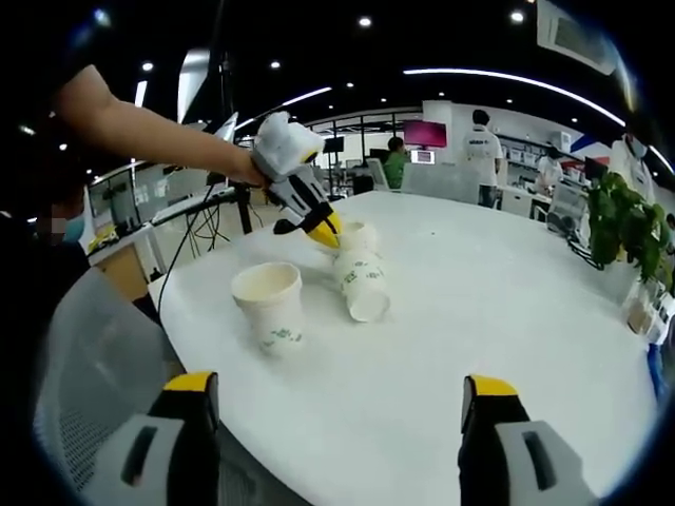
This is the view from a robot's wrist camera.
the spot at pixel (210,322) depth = 12 inches
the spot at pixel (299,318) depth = 9 inches
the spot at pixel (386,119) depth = 172 inches
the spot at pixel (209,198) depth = 21 inches
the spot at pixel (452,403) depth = 7 inches
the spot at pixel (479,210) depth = 33 inches
